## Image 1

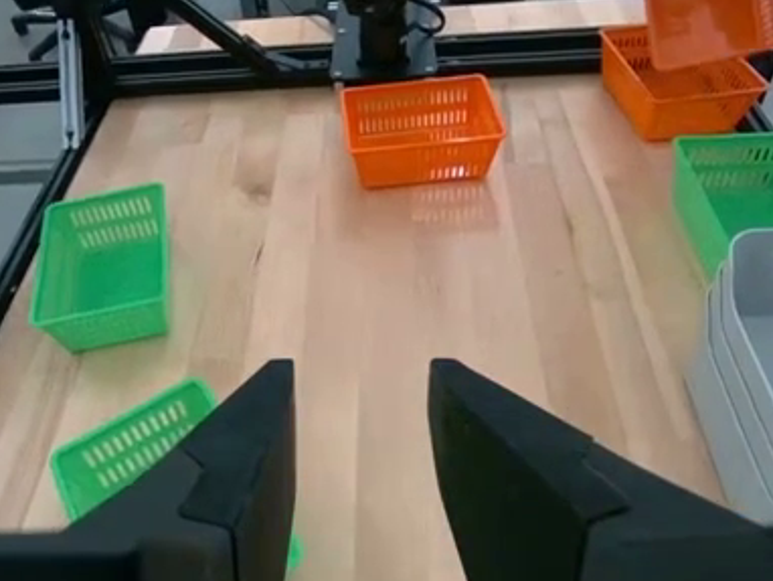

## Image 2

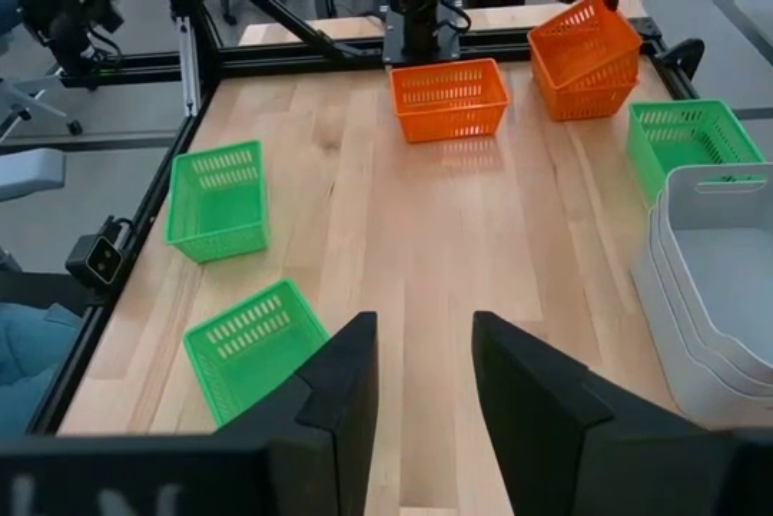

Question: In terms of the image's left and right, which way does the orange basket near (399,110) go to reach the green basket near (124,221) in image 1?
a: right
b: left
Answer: b

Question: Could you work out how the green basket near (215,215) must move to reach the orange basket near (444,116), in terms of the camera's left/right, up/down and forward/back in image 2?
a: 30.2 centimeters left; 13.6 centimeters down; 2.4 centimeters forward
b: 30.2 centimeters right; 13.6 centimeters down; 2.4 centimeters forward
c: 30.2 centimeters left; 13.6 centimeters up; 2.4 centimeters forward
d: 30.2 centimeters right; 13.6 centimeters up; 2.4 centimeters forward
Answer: d

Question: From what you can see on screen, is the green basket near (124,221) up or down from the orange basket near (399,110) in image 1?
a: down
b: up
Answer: a

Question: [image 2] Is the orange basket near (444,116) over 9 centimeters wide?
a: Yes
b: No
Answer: a

